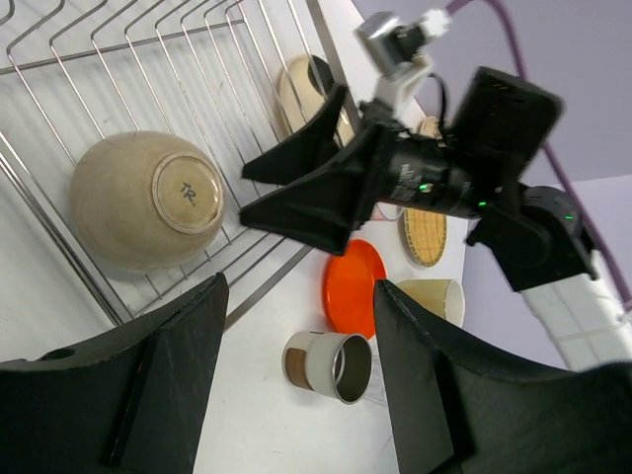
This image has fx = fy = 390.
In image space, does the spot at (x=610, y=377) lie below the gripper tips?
yes

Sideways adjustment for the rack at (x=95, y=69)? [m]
0.181 m left

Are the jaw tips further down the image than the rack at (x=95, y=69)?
yes

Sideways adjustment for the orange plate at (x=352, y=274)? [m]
0.058 m right

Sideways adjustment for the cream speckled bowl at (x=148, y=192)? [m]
0.107 m left

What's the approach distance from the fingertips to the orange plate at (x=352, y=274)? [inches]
9.6 in

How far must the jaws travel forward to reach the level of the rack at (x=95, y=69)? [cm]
23.1 cm

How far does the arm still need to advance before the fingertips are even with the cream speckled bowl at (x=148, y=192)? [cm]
10.6 cm

